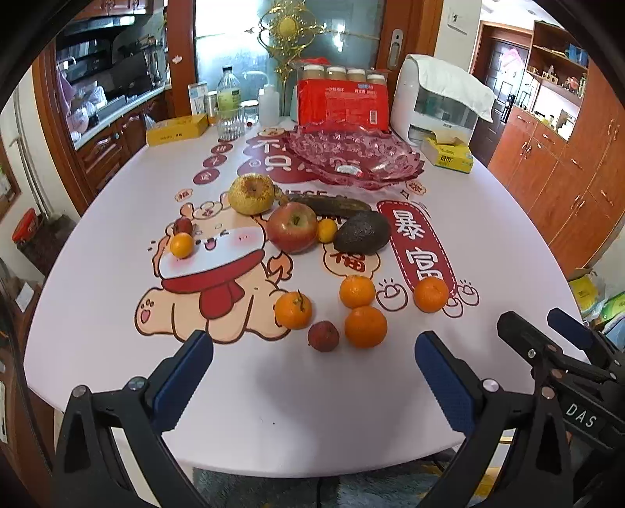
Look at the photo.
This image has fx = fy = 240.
Operator: Which is the closer of the two, the tissue box seen at (447, 154) or the avocado seen at (362, 233)? Answer in a sentence.
Robot: The nearer to the camera, of the tissue box seen at (447, 154) and the avocado seen at (362, 233), is the avocado.
Operator: quick q: the yellow box seen at (177, 128) under 0.3 metres from the cam?
Robot: no
Operator: Which is at less depth: the red apple seen at (292, 233) or the cucumber seen at (330, 204)? Answer in a sentence.
Robot: Out of the red apple seen at (292, 233) and the cucumber seen at (330, 204), closest to the camera is the red apple.
Operator: The yellow pear seen at (252, 193) is how far from the camera? Answer in a sentence.
Robot: The distance between the lens and the yellow pear seen at (252, 193) is 0.326 metres.
Operator: Any idea how far the avocado seen at (362, 233) is from the yellow pear seen at (252, 193)? Answer in a sentence.
Robot: The straight-line distance between the avocado seen at (362, 233) and the yellow pear seen at (252, 193) is 0.163 metres.
Operator: Which is closer: point (423, 184), the lychee seen at (324, 337)? Answer in a sentence.
Robot: Of point (423, 184) and the lychee seen at (324, 337), nearest the camera position is the lychee seen at (324, 337).
Operator: Does the white appliance seen at (440, 99) lie farther from the camera than point (226, 438)?
Robot: yes
